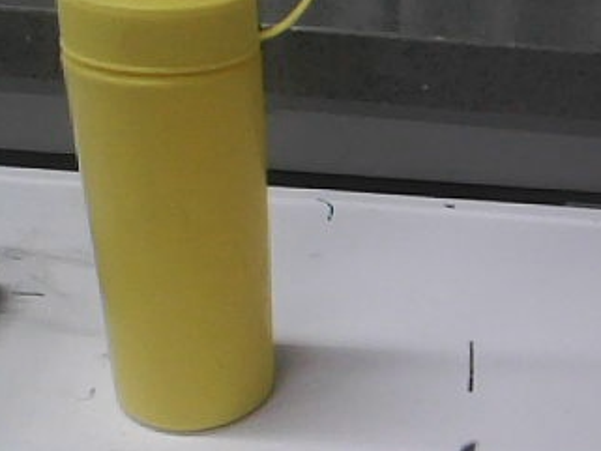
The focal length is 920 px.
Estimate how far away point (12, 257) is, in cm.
45.7
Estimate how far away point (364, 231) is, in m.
0.506
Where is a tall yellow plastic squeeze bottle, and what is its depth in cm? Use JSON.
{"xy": [160, 23], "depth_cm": 27.2}
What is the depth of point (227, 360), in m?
0.345
